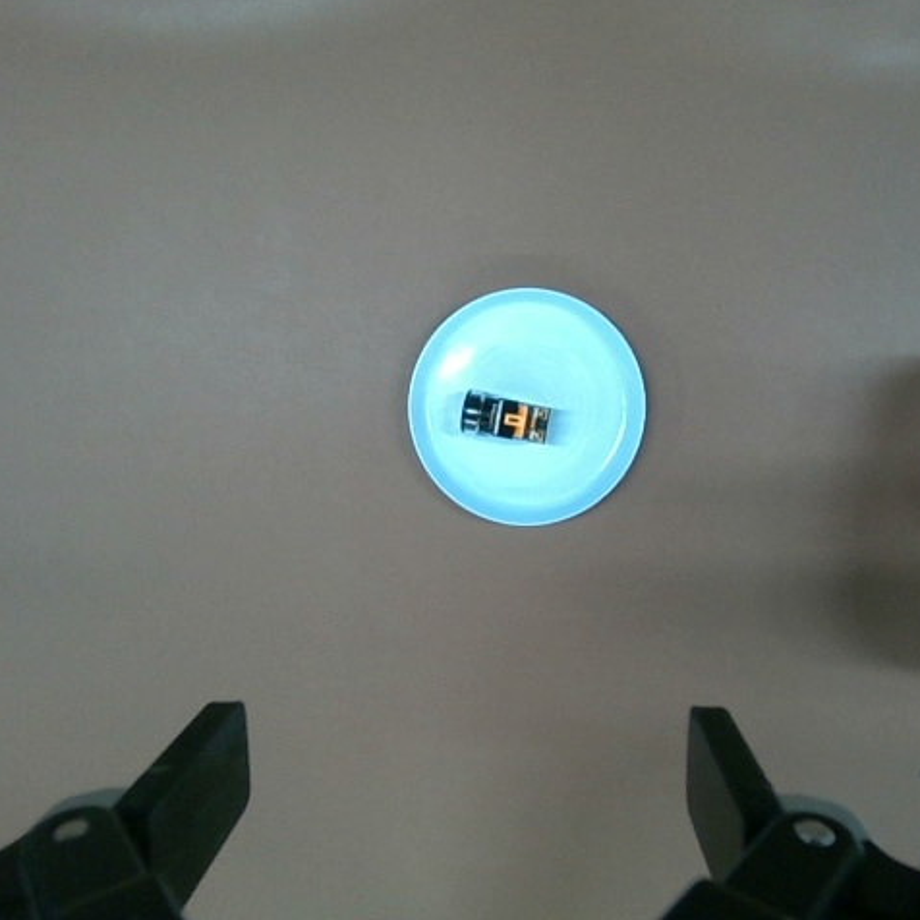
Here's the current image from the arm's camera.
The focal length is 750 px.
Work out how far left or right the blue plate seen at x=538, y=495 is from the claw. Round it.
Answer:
Looks like 0.03 metres to the right.
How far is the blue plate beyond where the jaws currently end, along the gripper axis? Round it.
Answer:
Roughly 0.45 metres.
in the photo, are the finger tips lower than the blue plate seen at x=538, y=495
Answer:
Yes.
